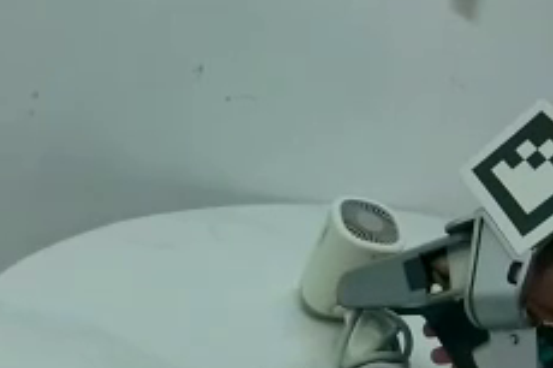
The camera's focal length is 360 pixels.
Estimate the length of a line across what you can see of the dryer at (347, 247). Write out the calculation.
True span ≈ 12.8 cm
Endpoints: (300, 301), (384, 207)
Span in the image = √((384 − 300)² + (301 − 207)²) = 126 px
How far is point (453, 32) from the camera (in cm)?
73.9
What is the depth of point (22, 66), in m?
0.463
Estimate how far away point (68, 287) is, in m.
0.332
